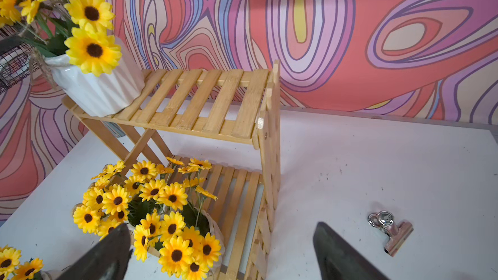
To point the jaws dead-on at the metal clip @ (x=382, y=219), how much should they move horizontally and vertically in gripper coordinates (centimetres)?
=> It's 28.0 centimetres to the right and 20.3 centimetres down.
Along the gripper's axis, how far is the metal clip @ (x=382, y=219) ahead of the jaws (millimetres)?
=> Estimated 170 millimetres.
